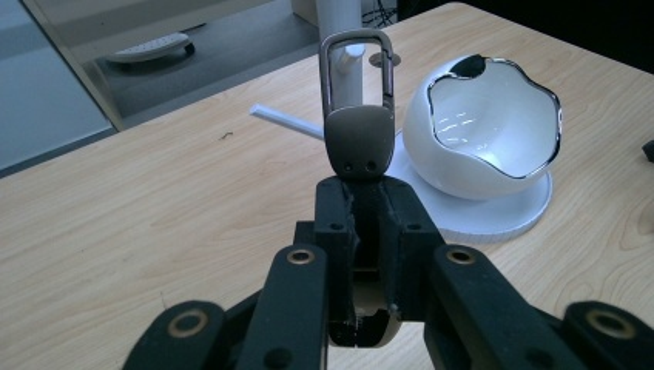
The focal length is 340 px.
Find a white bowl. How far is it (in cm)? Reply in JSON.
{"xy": [482, 128], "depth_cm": 34.7}
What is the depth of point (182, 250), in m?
0.322
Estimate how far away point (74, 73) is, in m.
1.192
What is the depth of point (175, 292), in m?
0.294
